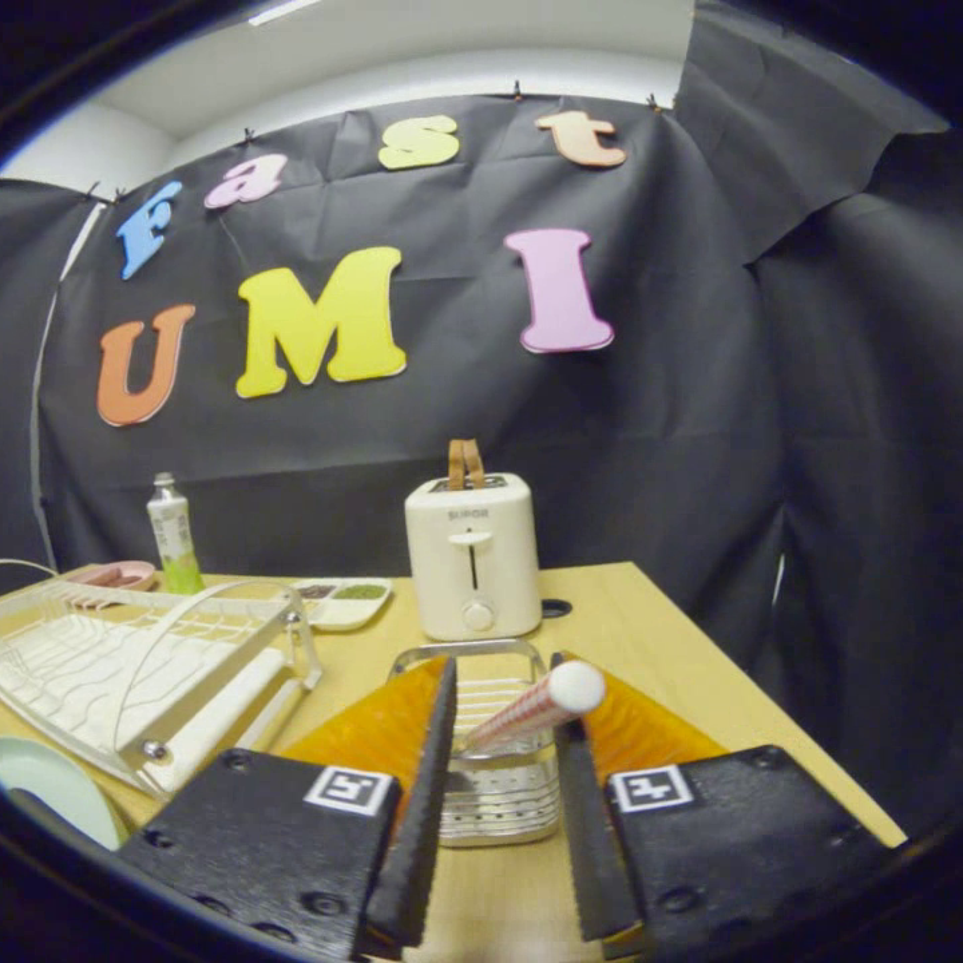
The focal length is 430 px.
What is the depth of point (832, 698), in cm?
49.2
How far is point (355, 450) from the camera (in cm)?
71.1
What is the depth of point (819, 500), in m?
0.610
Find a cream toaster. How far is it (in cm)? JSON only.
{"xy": [468, 523], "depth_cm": 37.2}
